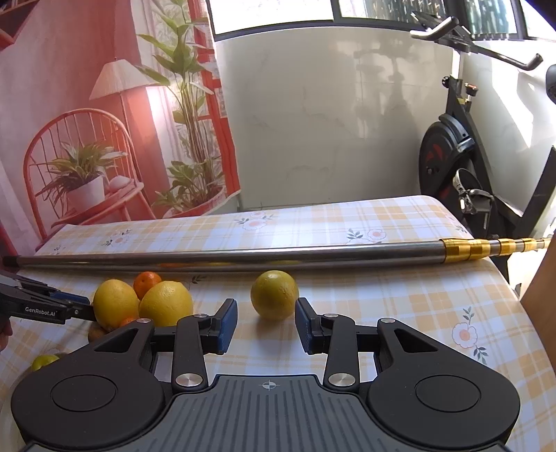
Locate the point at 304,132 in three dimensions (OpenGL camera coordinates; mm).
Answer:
(190, 568, -1230)

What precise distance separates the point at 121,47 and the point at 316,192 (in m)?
1.196

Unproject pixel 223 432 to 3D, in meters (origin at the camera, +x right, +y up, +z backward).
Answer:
(-0.009, -0.038, -0.042)

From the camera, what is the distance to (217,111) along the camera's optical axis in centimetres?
104.0

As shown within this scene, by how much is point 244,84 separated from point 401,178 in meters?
0.982

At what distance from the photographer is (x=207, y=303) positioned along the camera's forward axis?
284 millimetres

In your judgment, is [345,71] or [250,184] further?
[250,184]

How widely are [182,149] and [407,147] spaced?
1130mm

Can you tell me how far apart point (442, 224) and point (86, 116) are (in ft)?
3.186

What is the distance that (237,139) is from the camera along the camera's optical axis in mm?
1273

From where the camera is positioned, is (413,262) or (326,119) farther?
(326,119)

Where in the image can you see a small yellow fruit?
(43, 362)

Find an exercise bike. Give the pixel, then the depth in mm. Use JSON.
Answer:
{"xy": [462, 163], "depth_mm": 717}

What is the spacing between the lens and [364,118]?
1146mm

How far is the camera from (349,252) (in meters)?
0.280

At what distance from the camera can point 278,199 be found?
1.446 m

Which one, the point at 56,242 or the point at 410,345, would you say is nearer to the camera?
the point at 410,345

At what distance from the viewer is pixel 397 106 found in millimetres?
1077

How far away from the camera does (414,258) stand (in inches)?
10.46
